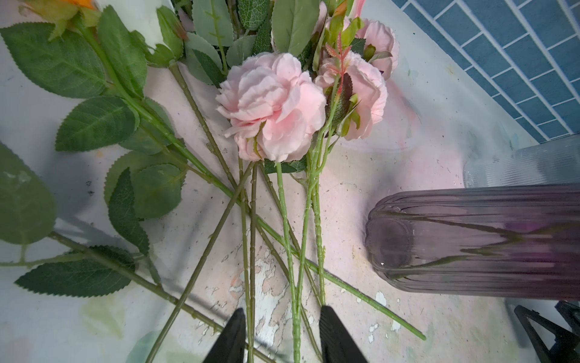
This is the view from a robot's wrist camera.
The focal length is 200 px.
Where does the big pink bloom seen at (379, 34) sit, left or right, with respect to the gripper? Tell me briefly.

For the big pink bloom seen at (379, 34), it's right.

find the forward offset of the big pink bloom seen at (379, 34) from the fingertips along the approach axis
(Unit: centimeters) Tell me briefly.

Looks like 20.1 cm.

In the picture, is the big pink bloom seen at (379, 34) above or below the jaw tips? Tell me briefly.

The big pink bloom seen at (379, 34) appears above the jaw tips in the picture.

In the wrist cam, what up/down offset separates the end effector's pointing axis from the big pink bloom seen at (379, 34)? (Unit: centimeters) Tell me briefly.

Target offset 13.2 cm up.

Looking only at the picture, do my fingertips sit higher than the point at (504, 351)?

Yes.

